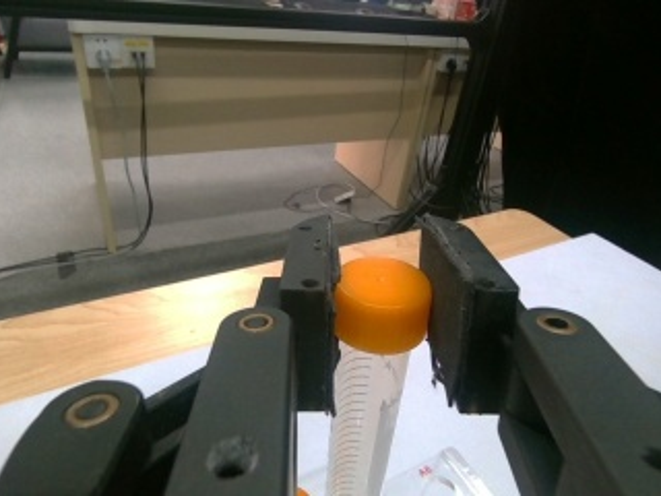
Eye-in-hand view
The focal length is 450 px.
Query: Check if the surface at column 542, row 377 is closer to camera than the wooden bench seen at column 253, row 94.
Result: Yep
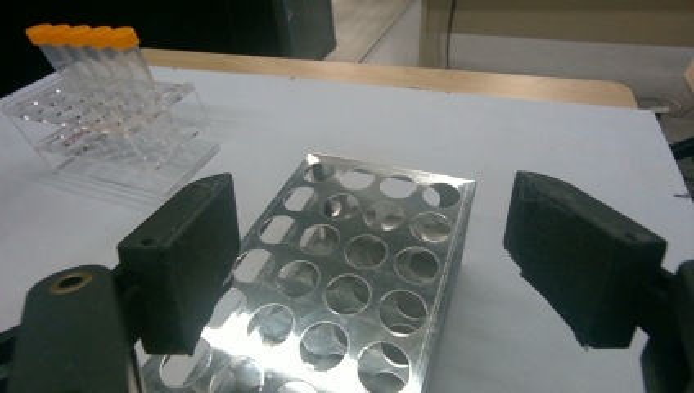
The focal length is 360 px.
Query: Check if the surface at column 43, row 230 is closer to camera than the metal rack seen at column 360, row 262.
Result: Nope
